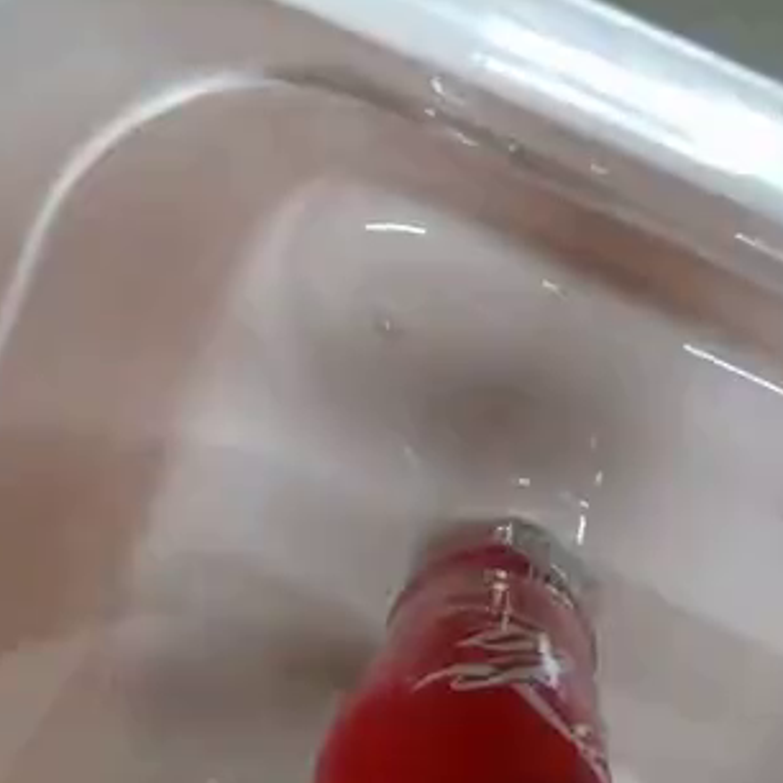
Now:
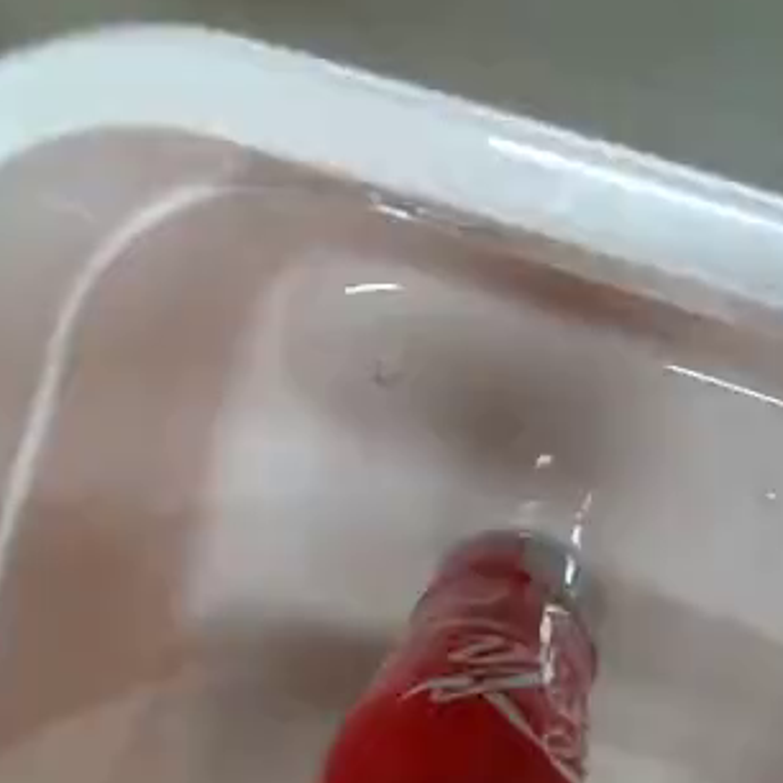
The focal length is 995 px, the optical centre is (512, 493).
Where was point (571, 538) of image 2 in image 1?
[575, 530]
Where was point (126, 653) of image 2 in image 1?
[66, 613]
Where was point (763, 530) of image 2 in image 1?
[779, 542]
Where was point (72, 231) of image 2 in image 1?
[65, 108]
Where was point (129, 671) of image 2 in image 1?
[67, 633]
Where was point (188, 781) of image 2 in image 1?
[119, 758]
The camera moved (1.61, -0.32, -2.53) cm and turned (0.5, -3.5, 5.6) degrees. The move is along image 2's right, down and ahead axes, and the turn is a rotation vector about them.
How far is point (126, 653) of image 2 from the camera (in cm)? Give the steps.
In image 1: (66, 613)
Lens distortion: small
Without the rotation = (66, 613) rotated by (-0.5, 3.5, -5.6) degrees = (150, 658)
Parallax in x = 150 - 126 = 24 px
Pixels from centre = 150 - 512 = -362 px
Depth = (focal length × move right - pixels from centre × move ahead) / parallax = (995 × 1.61 - (-362) × (-2.53)) / 24 = (1601.95 - 915.86) / 24 = 686.09 / 24 = 28.6 cm
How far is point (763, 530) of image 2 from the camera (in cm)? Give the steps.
In image 1: (779, 542)
Lens distortion: small
Without the rotation = (779, 542) rotated by (-0.5, 3.5, -5.6) degrees = (849, 522)
Parallax in x = 849 - 763 = 86 px
Pixels from centre = 849 - 512 = 337 px
Depth = (focal length × move right - pixels from centre × move ahead) / parallax = (995 × 1.61 - 337 × (-2.53)) / 86 = (1601.95 - (-852.61)) / 86 = 2454.56 / 86 = 28.5 cm
